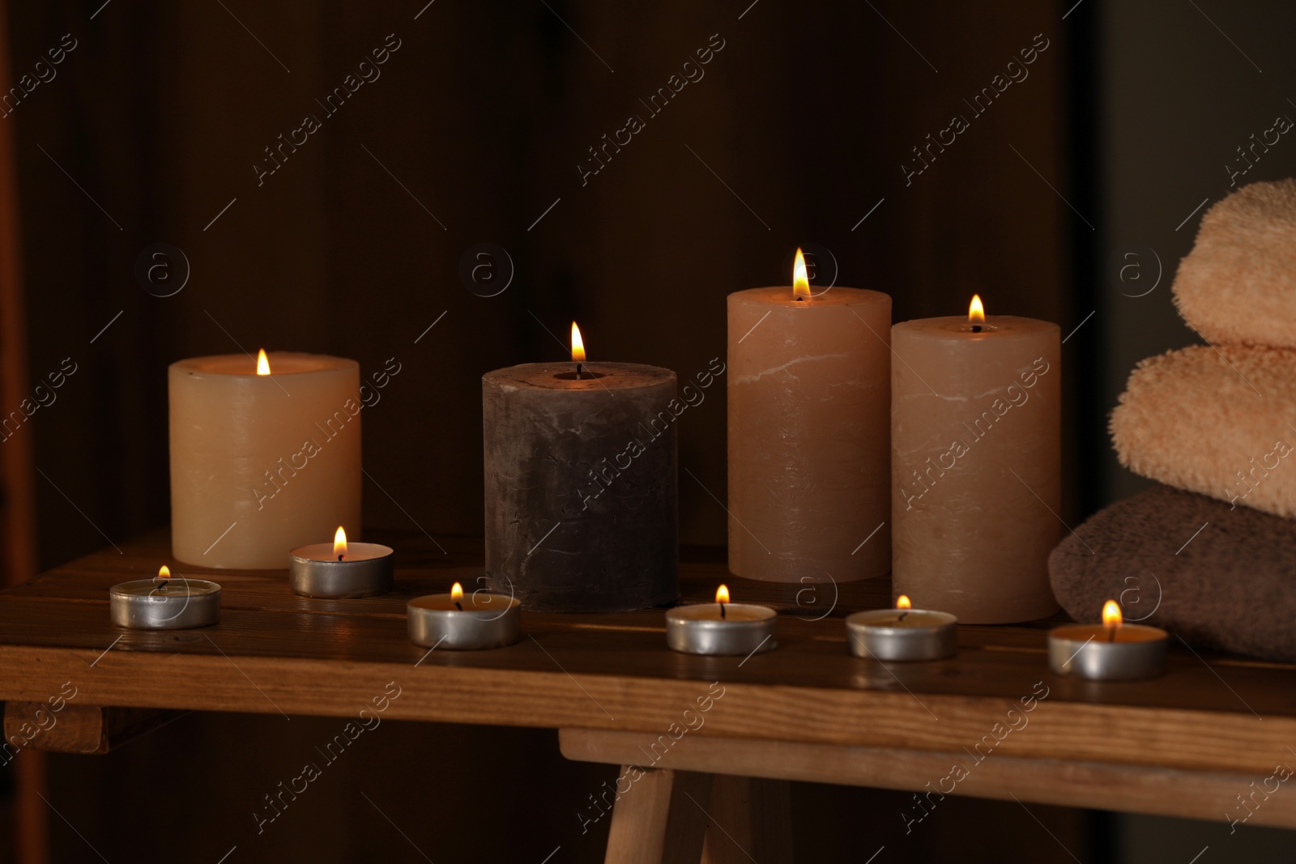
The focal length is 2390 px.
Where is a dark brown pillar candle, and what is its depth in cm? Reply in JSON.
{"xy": [581, 485], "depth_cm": 87.4}
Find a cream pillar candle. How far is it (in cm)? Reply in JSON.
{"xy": [809, 434], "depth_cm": 91.9}
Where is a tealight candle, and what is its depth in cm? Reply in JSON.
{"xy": [1108, 649], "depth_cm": 79.0}
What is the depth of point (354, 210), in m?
1.133
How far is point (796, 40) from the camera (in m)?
1.055
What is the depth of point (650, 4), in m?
1.073
